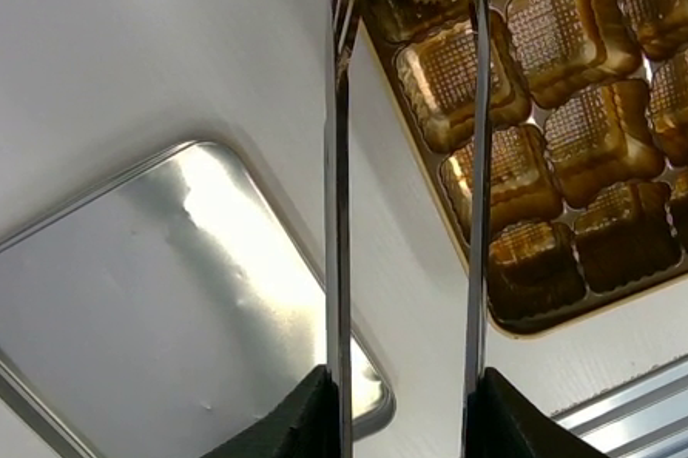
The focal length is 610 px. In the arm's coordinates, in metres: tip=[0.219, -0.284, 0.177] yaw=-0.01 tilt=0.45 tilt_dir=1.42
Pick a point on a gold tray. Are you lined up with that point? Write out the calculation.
Gold tray: at (602, 105)
Spot straight below the gripper: (385, 207)
Error right in the image ≈ 0.087 m
Error up in the image ≈ 0.052 m
Image right, in the arm's axes = (cos(yaw), sin(yaw)) = (cos(-0.01), sin(-0.01)) = (1.000, -0.010)
Image up, in the arm's axes = (-sin(yaw), cos(yaw)) = (0.010, 1.000)
Move = error right × image right + error up × image up = 0.087 × (1.000, -0.010) + 0.052 × (0.010, 1.000) = (0.088, 0.051) m
New position = tip + move = (0.219, -0.284) + (0.088, 0.051) = (0.307, -0.233) m
Length of the move = √(0.088² + 0.051²) = 0.102 m
Lined up (within 0.02 m)? 0.102 ≥ 0.02, so no
